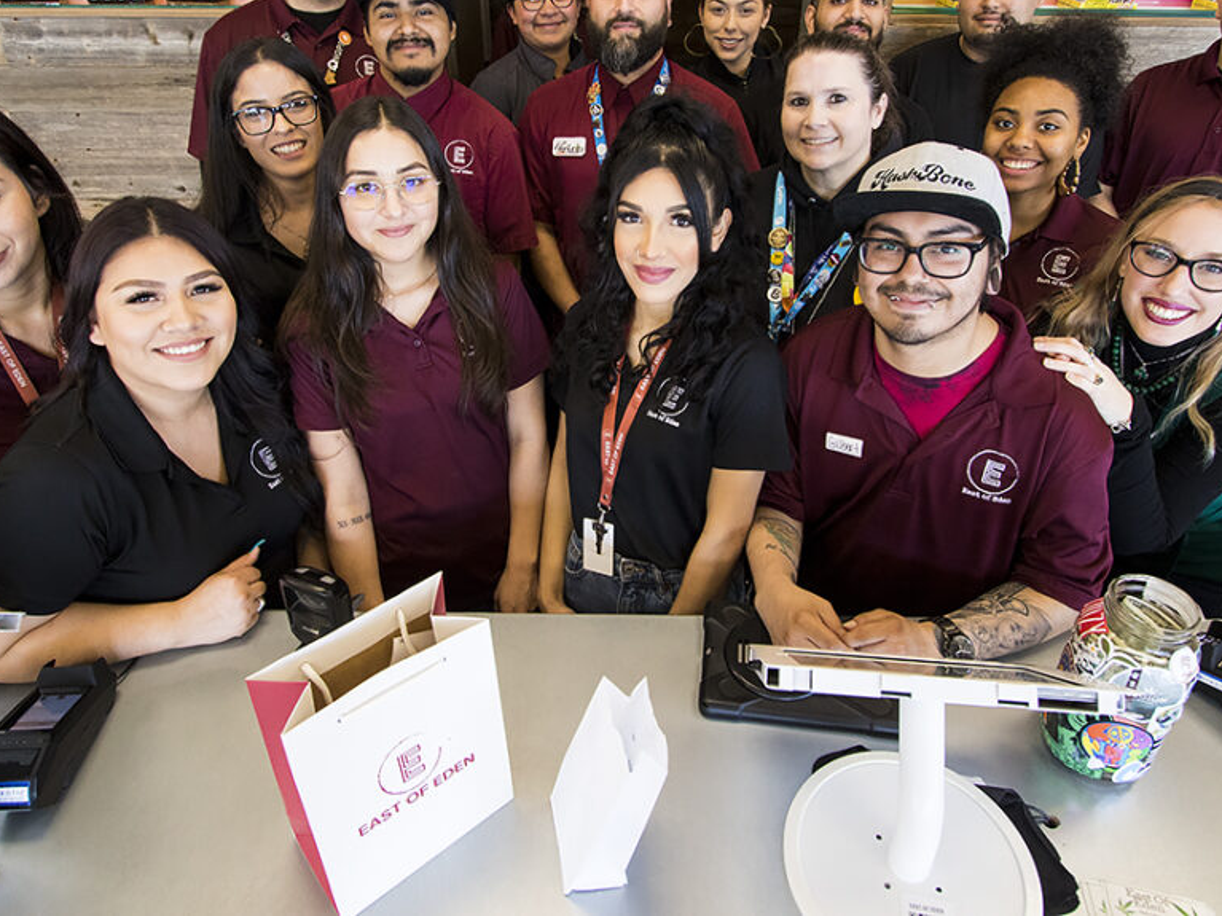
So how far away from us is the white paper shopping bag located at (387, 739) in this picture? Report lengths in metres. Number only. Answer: 0.840
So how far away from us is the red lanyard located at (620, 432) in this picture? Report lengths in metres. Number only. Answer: 1.414
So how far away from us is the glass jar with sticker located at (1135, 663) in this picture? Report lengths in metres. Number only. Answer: 0.935
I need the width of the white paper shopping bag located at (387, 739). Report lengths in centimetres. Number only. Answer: 24.1
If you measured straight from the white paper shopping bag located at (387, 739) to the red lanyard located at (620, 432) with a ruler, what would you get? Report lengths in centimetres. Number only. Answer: 65.3
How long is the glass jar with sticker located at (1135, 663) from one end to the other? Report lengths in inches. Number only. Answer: 8.1
